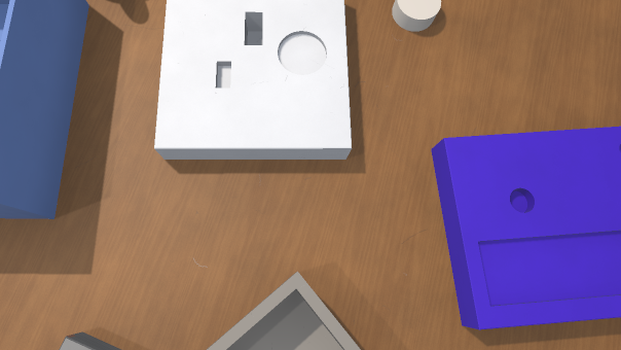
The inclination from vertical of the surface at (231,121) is 90°.
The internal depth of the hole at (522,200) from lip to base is 1 centimetre.
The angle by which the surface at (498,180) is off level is 0°.
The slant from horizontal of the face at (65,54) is 90°.
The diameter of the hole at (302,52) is 4 centimetres.
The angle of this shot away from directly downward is 14°.
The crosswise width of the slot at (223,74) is 1 centimetre.
